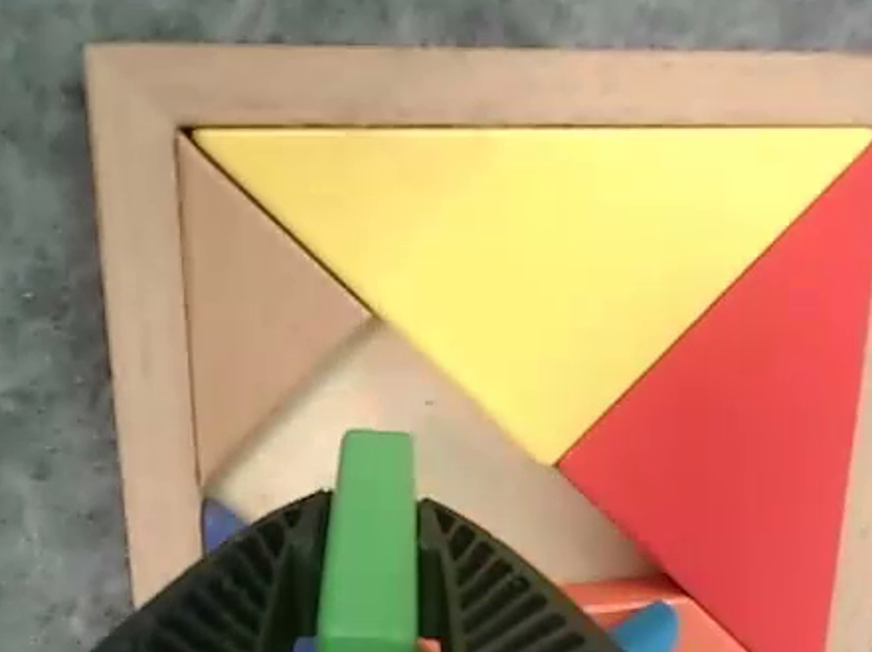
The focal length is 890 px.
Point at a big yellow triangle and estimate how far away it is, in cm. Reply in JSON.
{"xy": [542, 259], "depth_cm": 12.5}
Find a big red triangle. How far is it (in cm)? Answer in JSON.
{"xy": [718, 461], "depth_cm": 13.8}
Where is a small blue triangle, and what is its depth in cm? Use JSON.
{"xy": [649, 635], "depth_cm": 13.9}
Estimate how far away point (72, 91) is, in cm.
11.8
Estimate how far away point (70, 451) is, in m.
0.129
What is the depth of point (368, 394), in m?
0.133
